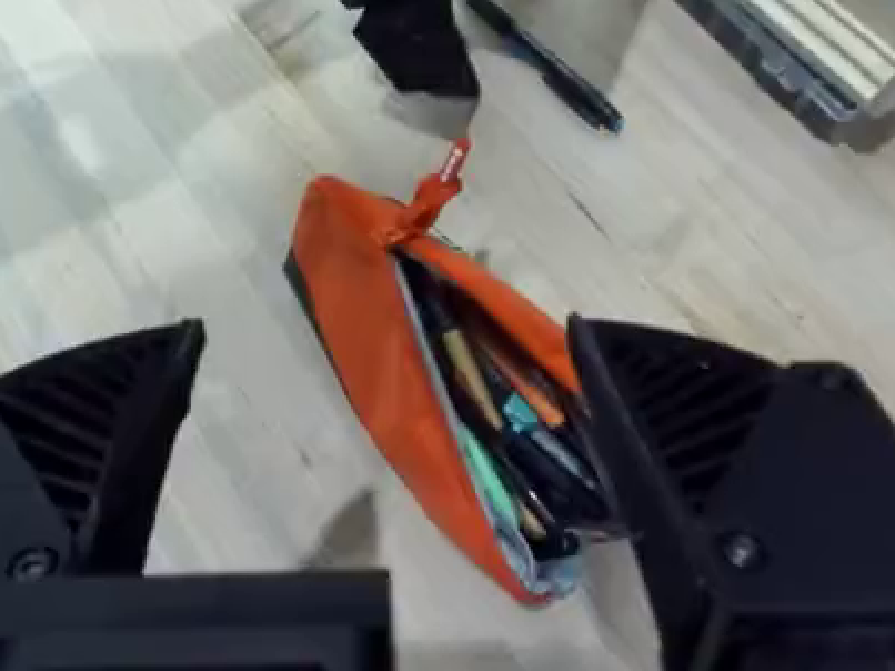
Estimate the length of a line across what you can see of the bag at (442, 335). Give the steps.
Actual span ≈ 20.3 cm
Edge pixels: (371, 193), (570, 593)
Span in the image = sqrt((570 - 371)^2 + (593 - 193)^2) = 447 px
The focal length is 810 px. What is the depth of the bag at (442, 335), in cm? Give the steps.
Distance = focal length * actual span / span in the image = 810 * 20.3 / 447 = 36.8 cm
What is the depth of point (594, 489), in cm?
39.5
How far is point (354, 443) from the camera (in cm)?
43.6
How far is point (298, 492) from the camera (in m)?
0.43
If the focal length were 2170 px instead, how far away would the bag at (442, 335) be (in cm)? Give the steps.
Distance = focal length * actual span / span in the image = 2170 * 20.3 / 447 = 98.5 cm
